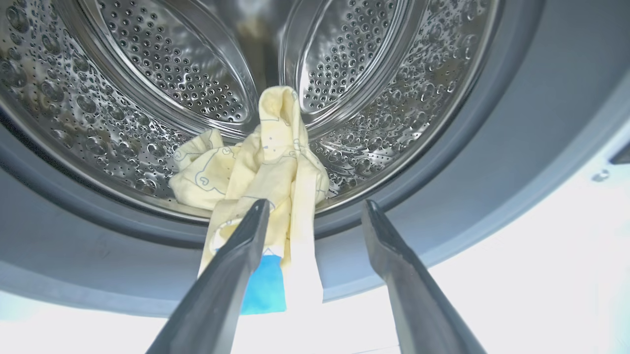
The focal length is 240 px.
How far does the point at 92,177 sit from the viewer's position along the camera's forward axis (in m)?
0.183

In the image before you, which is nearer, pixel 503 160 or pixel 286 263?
pixel 503 160

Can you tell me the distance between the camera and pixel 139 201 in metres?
0.211

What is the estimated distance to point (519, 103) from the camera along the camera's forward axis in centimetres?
12.4

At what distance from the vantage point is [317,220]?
0.774ft

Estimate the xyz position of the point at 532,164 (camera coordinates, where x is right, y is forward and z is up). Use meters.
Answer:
(0.110, 0.120, 0.003)

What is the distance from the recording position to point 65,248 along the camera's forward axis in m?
0.140

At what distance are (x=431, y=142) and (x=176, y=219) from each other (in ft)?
0.755

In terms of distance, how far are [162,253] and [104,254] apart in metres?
0.038

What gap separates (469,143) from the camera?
0.154 metres

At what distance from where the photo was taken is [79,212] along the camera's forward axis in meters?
0.158

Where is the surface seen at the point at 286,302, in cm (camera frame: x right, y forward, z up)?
(-2.2, 18.5, -10.2)

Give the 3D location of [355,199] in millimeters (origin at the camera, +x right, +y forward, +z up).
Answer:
(38, 232, -28)

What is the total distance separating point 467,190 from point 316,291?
13.0 centimetres

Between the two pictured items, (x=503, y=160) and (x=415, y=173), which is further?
(x=415, y=173)

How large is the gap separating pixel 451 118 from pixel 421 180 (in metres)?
0.049

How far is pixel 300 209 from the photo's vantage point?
19.6cm

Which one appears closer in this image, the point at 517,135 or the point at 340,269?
the point at 517,135

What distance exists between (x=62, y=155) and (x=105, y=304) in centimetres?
11.1

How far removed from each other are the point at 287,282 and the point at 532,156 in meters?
0.171

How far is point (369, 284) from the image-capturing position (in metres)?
0.196
